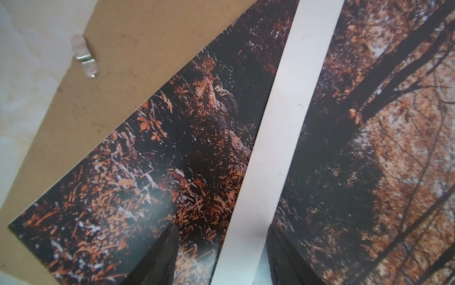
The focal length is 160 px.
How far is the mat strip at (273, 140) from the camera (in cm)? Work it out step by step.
Physical size ≈ 2.6 cm
Opposite edges: (256, 135), (295, 148)
Size in pixels = √((295 - 256)² + (148 - 135)²) = 41 px
Distance from the camera = focal length × physical size / size in pixels = 160 × 2.6 / 41 = 10.1 cm
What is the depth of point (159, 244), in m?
0.077
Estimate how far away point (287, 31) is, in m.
0.096
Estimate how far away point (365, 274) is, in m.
0.107
